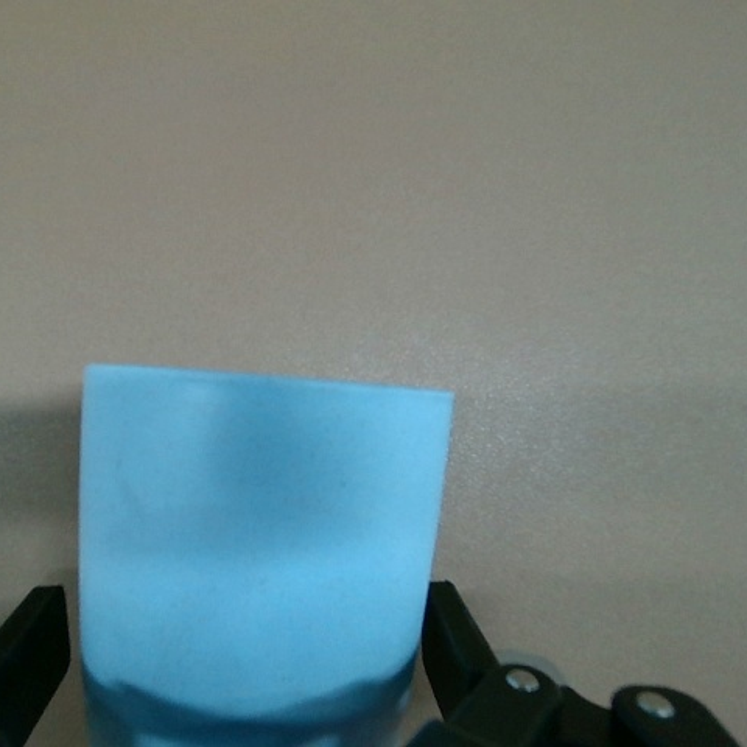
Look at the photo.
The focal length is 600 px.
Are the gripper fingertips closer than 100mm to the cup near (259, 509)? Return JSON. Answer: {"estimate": true}
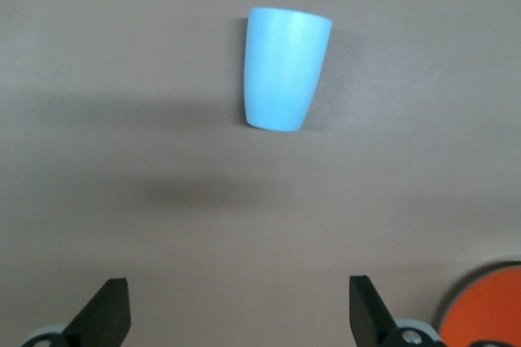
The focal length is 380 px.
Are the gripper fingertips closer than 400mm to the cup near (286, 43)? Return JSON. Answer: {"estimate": true}
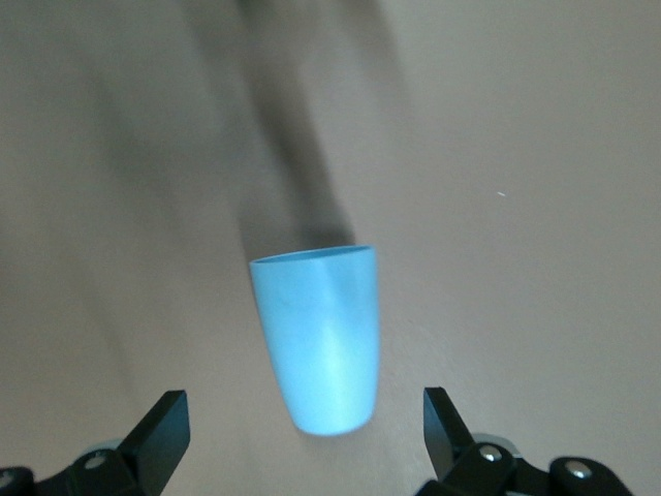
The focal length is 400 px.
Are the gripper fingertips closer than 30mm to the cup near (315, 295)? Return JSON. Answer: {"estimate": false}
